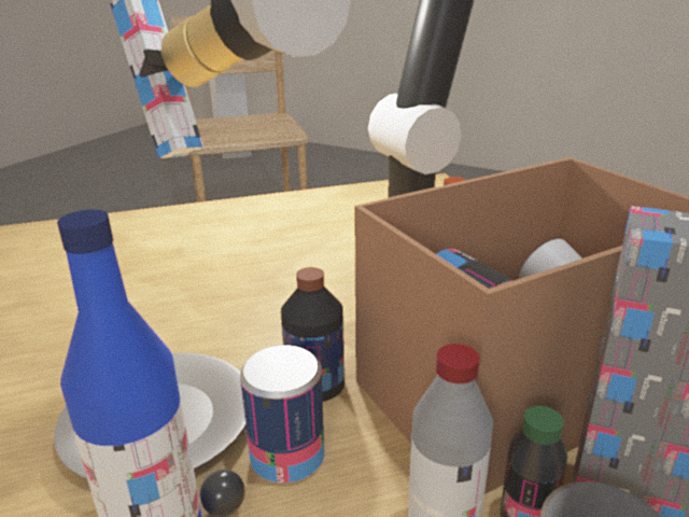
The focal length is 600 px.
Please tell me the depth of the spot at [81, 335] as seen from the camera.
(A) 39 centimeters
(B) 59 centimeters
(A)
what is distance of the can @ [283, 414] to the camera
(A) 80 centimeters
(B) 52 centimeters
(B)
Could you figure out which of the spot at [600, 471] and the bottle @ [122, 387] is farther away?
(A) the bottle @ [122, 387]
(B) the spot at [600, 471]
(B)
